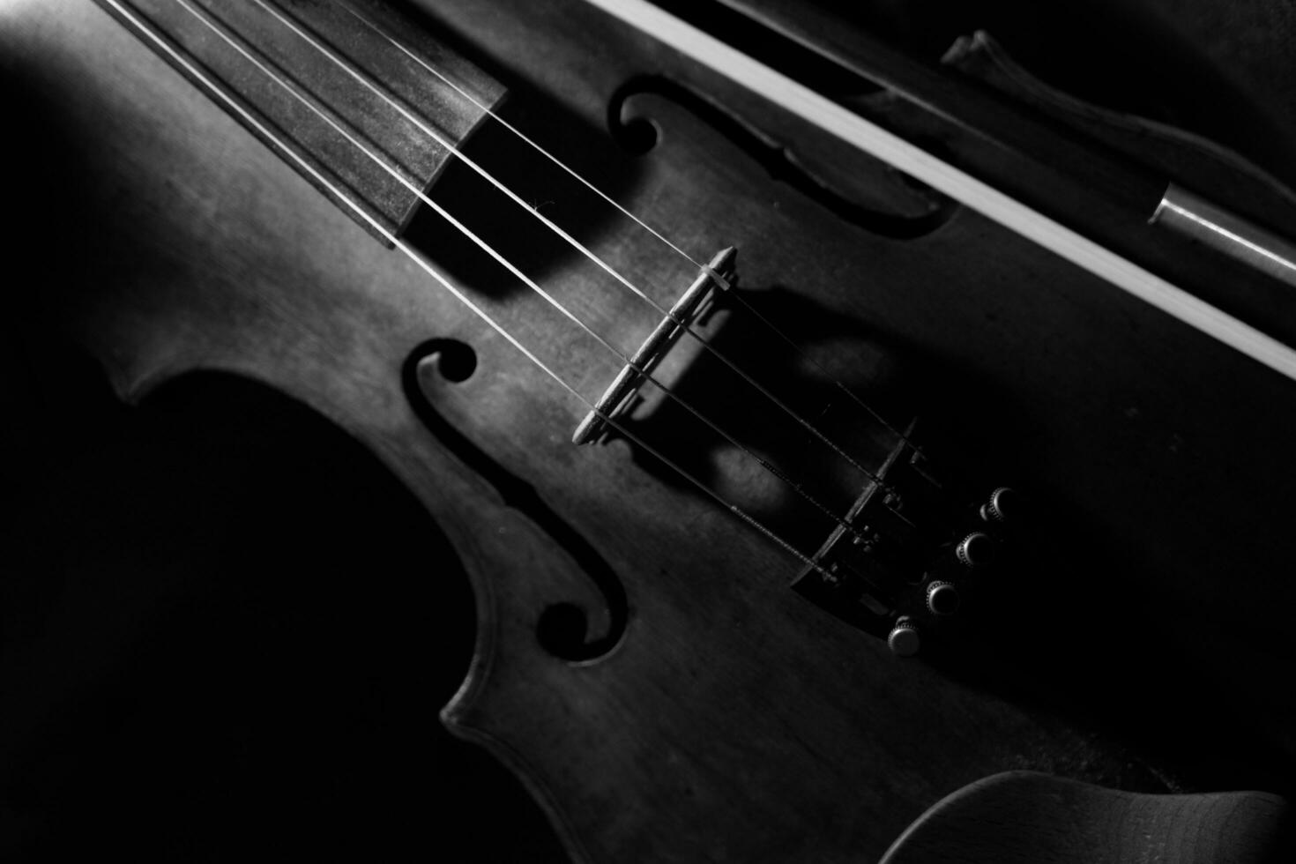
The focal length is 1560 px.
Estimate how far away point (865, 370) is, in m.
0.265
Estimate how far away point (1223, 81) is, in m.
0.305
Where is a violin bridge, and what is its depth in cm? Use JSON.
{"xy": [658, 347], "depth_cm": 26.1}
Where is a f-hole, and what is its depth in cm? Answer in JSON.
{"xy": [528, 502], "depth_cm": 27.8}
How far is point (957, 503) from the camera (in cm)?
25.8
